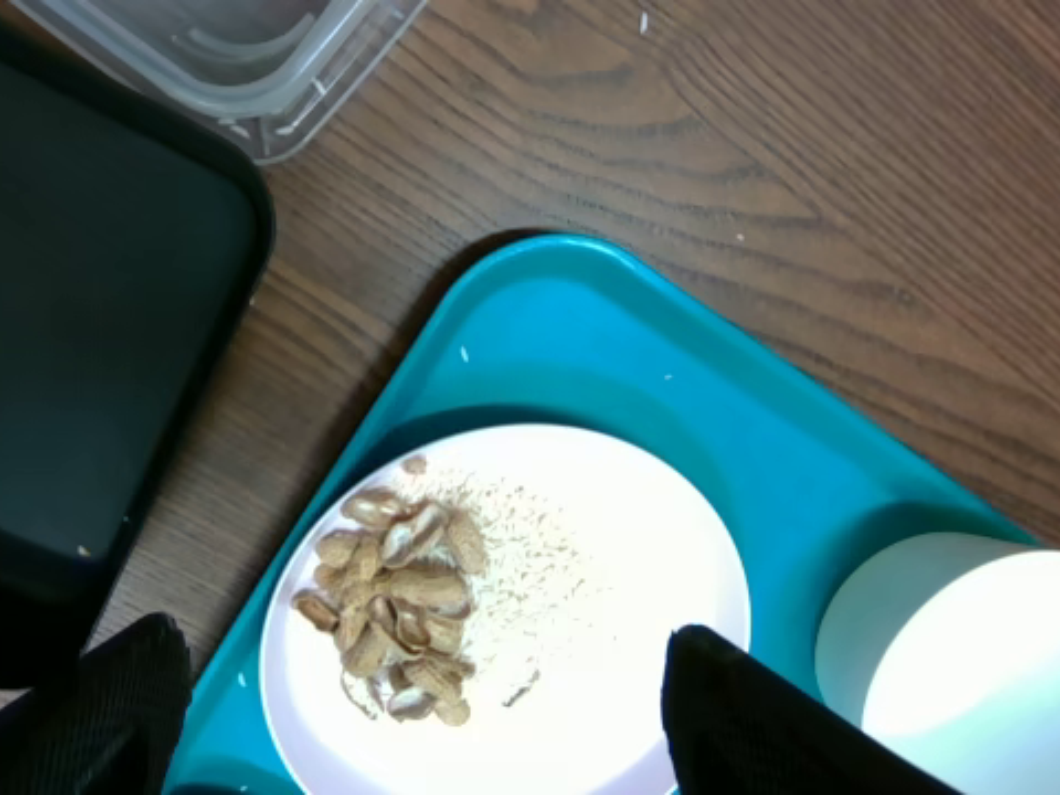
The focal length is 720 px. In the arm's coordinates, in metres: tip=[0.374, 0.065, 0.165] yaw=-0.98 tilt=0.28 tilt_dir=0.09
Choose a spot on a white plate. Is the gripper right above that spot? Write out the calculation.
White plate: pixel (575, 740)
Spot straight below the gripper: (362, 392)
Error right in the picture ~ 0.087 m
Error up in the picture ~ -0.149 m
Picture right, in the arm's axes = (cos(yaw), sin(yaw)) = (cos(-0.98), sin(-0.98)) = (0.557, -0.830)
Picture up, in the arm's axes = (-sin(yaw), cos(yaw)) = (0.830, 0.557)
Move = error right * picture right + error up * picture up = 0.087 * (0.557, -0.830) + (-0.149) * (0.830, 0.557) = (-0.075, -0.155) m
Target = tip + move = (0.374, 0.065) + (-0.075, -0.155) = (0.299, -0.090) m
Distance to move = sqrt((-0.075)**2 + (-0.155)**2) = 0.172 m
Lined up (within 0.02 m)? 0.172 >= 0.02, so no
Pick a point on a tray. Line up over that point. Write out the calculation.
Tray: pixel (566, 341)
Spot straight below the gripper: (362, 392)
Error right in the picture ~ 0.074 m
Error up in the picture ~ 0.018 m
Picture right, in the arm's axes = (cos(yaw), sin(yaw)) = (cos(-0.98), sin(-0.98)) = (0.557, -0.830)
Picture up, in the arm's axes = (-sin(yaw), cos(yaw)) = (0.830, 0.557)
Move = error right * picture right + error up * picture up = 0.074 * (0.557, -0.830) + 0.018 * (0.830, 0.557) = (0.056, -0.051) m
Target = tip + move = (0.374, 0.065) + (0.056, -0.051) = (0.430, 0.014) m
Distance to move = sqrt(0.056**2 + (-0.051)**2) = 0.076 m
Lined up to begin with (within 0.02 m)? 0.076 >= 0.02, so no
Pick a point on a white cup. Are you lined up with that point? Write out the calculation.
White cup: pixel (972, 654)
Spot straight below the gripper: (362, 392)
Error right in the picture ~ 0.264 m
Error up in the picture ~ -0.119 m
Picture right, in the arm's axes = (cos(yaw), sin(yaw)) = (cos(-0.98), sin(-0.98)) = (0.557, -0.830)
Picture up, in the arm's axes = (-sin(yaw), cos(yaw)) = (0.830, 0.557)
Move = error right * picture right + error up * picture up = 0.264 * (0.557, -0.830) + (-0.119) * (0.830, 0.557) = (0.048, -0.285) m
Target = tip + move = (0.374, 0.065) + (0.048, -0.285) = (0.422, -0.220) m
Distance to move = sqrt(0.048**2 + (-0.285)**2) = 0.289 m
Lined up (within 0.02 m)? 0.289 >= 0.02, so no
